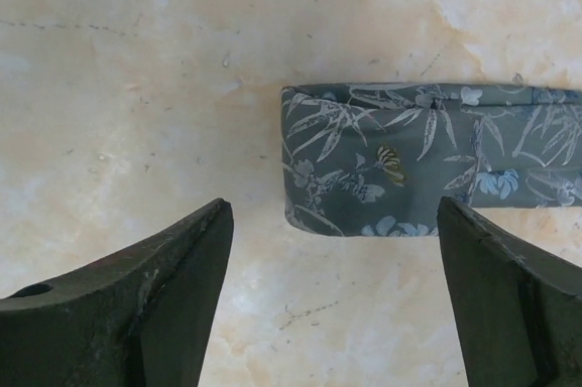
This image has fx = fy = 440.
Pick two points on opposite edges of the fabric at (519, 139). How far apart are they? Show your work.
Real size ≈ 6.6 cm
Edge pixels: (519, 86), (519, 207)
Size in the image = 207 − 86 = 121 px
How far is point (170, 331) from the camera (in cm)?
9.5
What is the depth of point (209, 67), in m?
0.194
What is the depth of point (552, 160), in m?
0.240
